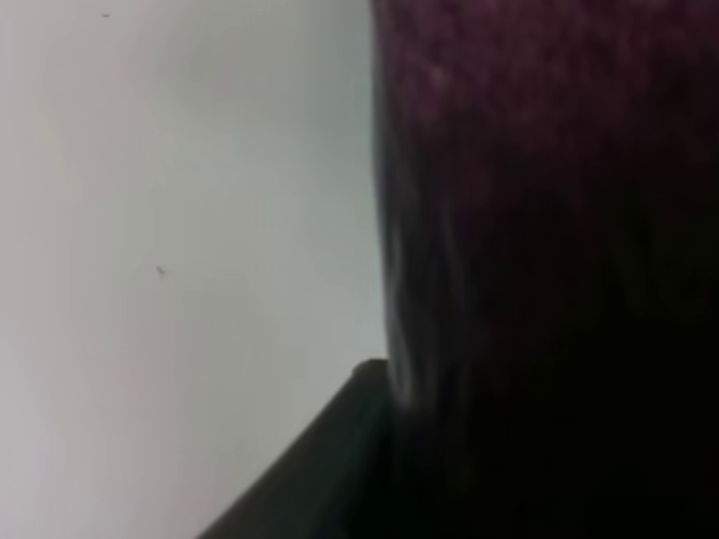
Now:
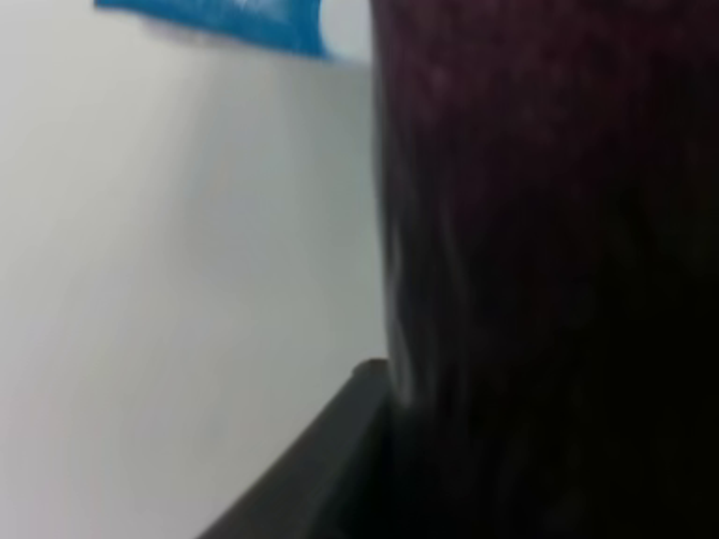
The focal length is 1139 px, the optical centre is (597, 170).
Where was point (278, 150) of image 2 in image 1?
[284, 14]
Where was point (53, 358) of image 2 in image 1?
[9, 172]
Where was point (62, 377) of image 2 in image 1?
[15, 193]
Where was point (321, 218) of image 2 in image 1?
[313, 91]
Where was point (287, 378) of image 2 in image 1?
[245, 244]
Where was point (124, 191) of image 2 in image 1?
[118, 20]
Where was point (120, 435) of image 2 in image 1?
[63, 263]
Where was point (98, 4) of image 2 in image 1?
out of view
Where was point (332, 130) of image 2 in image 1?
[344, 6]
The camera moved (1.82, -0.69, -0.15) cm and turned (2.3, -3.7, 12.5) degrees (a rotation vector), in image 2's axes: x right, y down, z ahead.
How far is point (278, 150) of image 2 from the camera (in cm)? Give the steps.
Match in image 1: (284, 14)
Lens distortion: small
Corrected for the turn = (284, 14) rotated by (-2.3, 3.7, -12.5) degrees = (341, 124)
Parallax in x = 341 - 278 = 63 px
Pixels from centre = 341 - 597 = -256 px
Depth = (focal length * move right - pixels from centre * move ahead) / parallax = (1139 * 1.82 - (-256) * (-0.15)) / 63 = (2072.98 - 38.4) / 63 = 2034.58 / 63 = 32.3 cm
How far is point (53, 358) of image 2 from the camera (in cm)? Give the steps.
Match in image 1: (9, 172)
Lens distortion: too large to triangulate
Depth ≈ 31.7 cm
